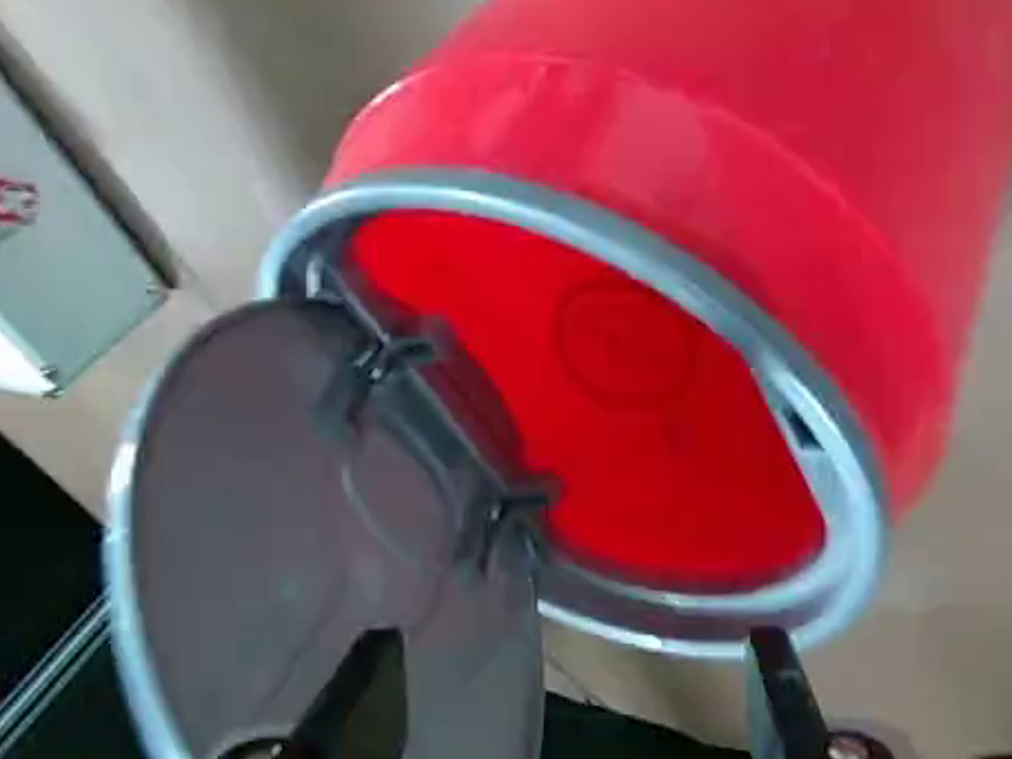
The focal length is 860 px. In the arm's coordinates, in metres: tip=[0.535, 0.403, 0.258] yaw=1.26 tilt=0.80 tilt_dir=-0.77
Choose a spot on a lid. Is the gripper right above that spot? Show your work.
Lid: at (318, 484)
Spot straight below the gripper: (894, 37)
Error right in the image ≈ -0.087 m
Error up in the image ≈ -0.027 m
Image right, in the arm's axes = (cos(yaw), sin(yaw)) = (cos(1.26), sin(1.26)) = (0.306, 0.952)
Image up, in the arm's axes = (-sin(yaw), cos(yaw)) = (-0.952, 0.306)
Move = error right × image right + error up × image up = -0.087 × (0.306, 0.952) + (-0.027) × (-0.952, 0.306) = (-0.001, -0.091) m
Goal = tip + move = (0.535, 0.403) + (-0.001, -0.091) = (0.534, 0.312) m
Distance to move = √((-0.001)² + (-0.091)²) = 0.091 m
Lined up (within 0.02 m)? 0.091 ≥ 0.02, so no
